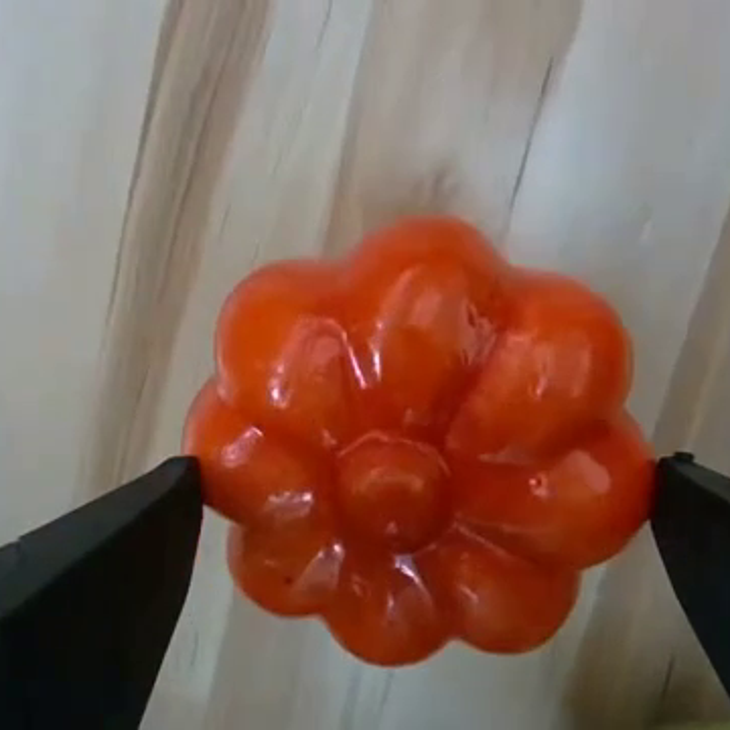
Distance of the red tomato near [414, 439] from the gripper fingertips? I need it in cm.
1.4 cm

